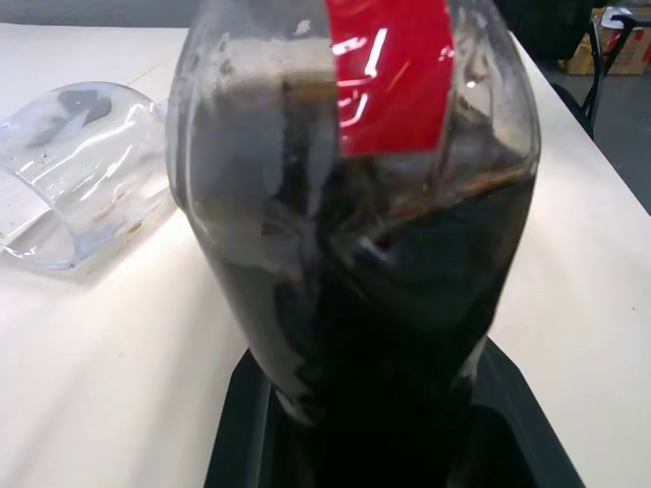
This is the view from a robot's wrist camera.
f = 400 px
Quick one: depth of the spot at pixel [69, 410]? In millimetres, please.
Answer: 134 mm, roughly.
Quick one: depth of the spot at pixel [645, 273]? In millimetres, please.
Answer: 171 mm, roughly.
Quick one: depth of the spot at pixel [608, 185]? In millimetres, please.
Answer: 225 mm, roughly.
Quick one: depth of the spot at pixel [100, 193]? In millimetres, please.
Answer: 172 mm, roughly.
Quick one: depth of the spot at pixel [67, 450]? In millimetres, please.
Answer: 124 mm, roughly.
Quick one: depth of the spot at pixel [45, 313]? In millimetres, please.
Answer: 167 mm, roughly.
